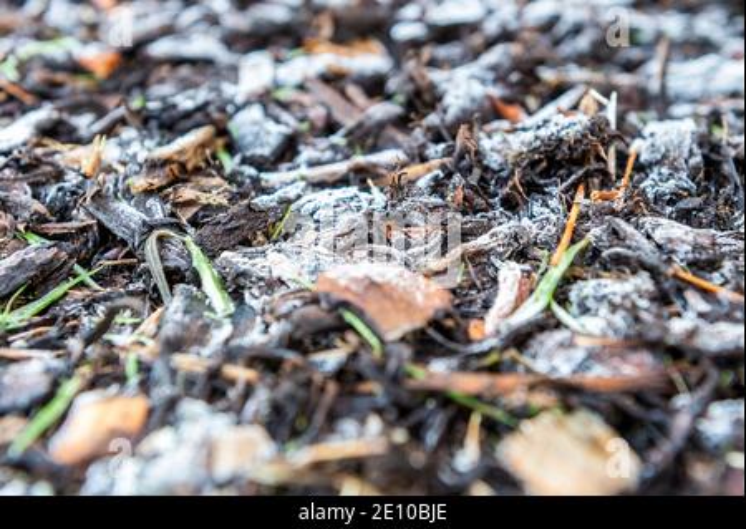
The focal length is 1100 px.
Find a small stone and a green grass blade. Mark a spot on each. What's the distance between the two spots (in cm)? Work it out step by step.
Small stone: pixel (259, 135), depth ~ 36.1 cm
Green grass blade: pixel (546, 287), depth ~ 27.0 cm
Offset in the image plane ~ 9.3 cm
Depth offset = 36.1 - 27.0 = 9.1 cm
Distance = sqrt(offset in the image plane**2 + depth offset**2) = sqrt(9.3**2 + 9.1**2) = 13.0 cm
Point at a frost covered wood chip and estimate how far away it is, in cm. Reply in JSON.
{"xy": [571, 456], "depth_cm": 23.2}
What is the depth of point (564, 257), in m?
0.278
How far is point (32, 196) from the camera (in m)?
0.329
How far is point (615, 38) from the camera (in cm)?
43.1
